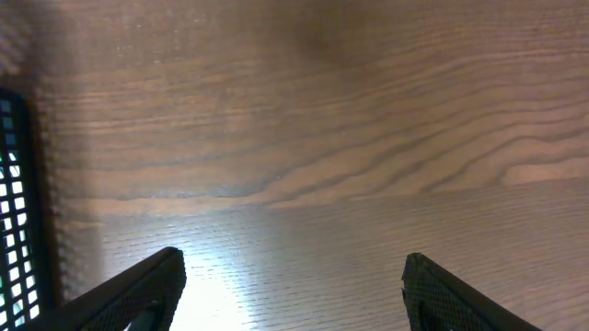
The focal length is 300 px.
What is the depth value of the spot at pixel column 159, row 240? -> 25.9 cm.
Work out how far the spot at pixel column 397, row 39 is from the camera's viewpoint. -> 26.6 cm.
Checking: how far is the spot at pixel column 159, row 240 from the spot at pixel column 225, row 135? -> 10.8 cm.
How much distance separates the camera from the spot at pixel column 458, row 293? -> 6.7 cm.
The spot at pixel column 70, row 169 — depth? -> 25.0 cm.
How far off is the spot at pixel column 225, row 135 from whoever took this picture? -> 25.9 cm.
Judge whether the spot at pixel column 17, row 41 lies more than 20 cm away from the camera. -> Yes.
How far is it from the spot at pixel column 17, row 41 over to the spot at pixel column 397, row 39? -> 31.9 cm.
